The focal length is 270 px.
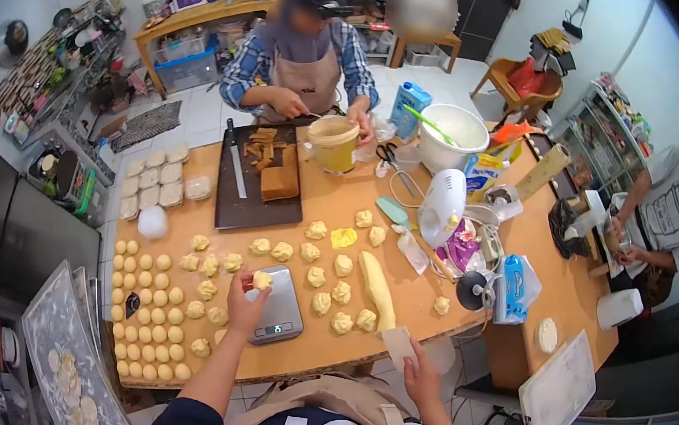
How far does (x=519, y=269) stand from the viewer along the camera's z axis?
59.7 centimetres

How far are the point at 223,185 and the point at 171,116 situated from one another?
166.2 cm

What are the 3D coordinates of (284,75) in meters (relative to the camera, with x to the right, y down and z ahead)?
(-0.177, -0.463, 0.795)

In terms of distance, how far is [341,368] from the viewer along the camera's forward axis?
1.164 metres

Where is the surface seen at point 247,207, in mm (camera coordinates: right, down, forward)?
(-248, -17, 694)

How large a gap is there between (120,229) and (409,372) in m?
0.861

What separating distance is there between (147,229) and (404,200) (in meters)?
0.730

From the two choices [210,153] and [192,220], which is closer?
[192,220]

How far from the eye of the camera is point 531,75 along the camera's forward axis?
5.603ft

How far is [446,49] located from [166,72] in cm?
290.2

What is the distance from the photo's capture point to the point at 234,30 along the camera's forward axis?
1.691 m

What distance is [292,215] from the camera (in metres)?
0.701

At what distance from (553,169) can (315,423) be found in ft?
2.668

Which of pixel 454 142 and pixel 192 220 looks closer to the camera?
pixel 192 220

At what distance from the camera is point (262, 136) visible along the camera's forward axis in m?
0.798

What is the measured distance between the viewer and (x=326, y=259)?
65.1 cm

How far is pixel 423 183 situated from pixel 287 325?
1.828 feet

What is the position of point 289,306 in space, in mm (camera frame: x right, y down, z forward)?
(-114, 215, 577)

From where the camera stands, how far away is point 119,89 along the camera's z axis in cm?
174.2

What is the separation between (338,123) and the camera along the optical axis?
706mm
